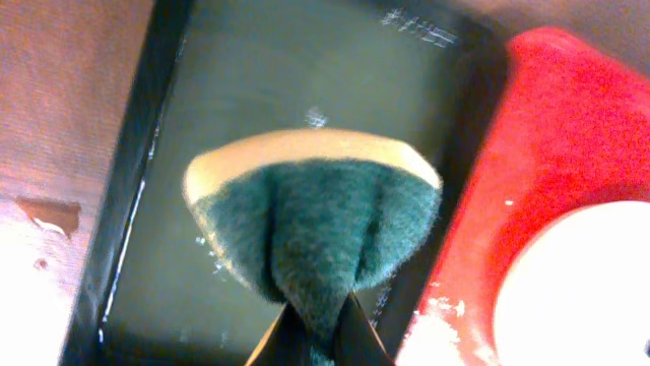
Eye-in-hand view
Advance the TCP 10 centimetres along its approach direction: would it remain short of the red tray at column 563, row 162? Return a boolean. true
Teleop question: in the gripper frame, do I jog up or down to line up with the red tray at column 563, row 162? down
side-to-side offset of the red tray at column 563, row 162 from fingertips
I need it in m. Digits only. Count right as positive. +0.186
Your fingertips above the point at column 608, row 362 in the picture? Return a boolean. true
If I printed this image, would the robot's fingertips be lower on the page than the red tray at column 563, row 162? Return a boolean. true
